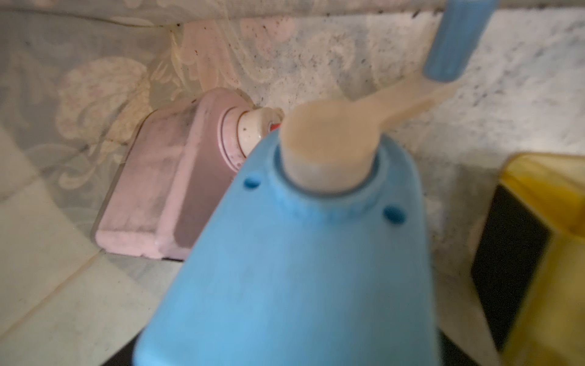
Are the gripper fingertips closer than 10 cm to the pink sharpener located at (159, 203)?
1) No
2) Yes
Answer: 2)
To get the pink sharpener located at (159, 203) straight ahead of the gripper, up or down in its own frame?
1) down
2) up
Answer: 2)
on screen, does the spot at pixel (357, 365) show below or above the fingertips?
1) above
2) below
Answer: 2)
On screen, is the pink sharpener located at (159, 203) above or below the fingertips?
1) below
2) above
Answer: 2)
